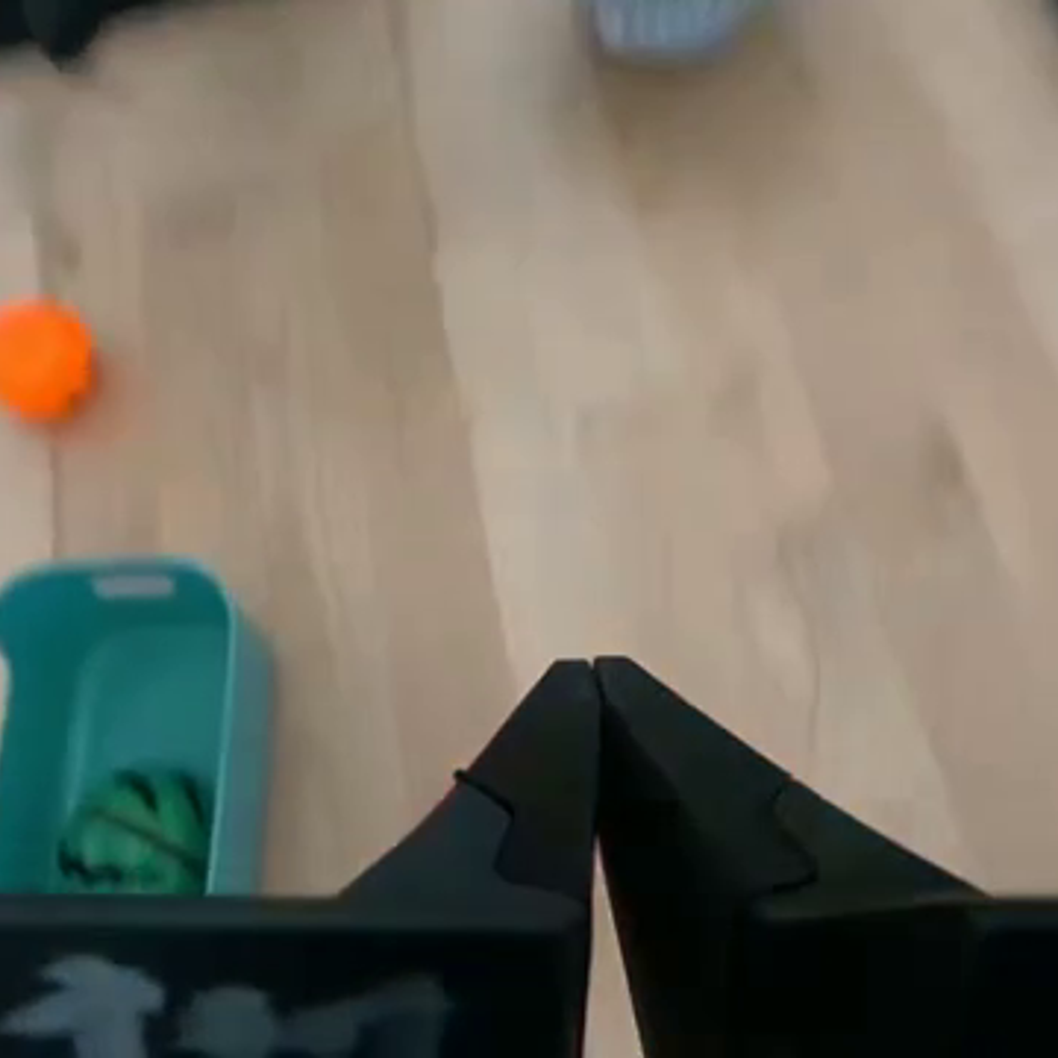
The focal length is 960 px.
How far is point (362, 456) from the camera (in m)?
0.408
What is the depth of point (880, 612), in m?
0.349
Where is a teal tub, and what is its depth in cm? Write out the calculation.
Pixel: (127, 645)
Edges: (4, 725), (268, 725)
Size in the image = 268 - 4 = 264 px
Actual size: about 10.3 cm
Depth = focal length * actual size / size in the image = 960 * 10.3 / 264 = 37.5 cm
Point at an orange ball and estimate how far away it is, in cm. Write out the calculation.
Pixel: (36, 339)
Edges: (35, 301), (35, 418)
Size in the image = 418 - 301 = 117 px
Actual size: about 5.2 cm
Depth = focal length * actual size / size in the image = 960 * 5.2 / 117 = 42.7 cm
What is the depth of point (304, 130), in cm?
47.4
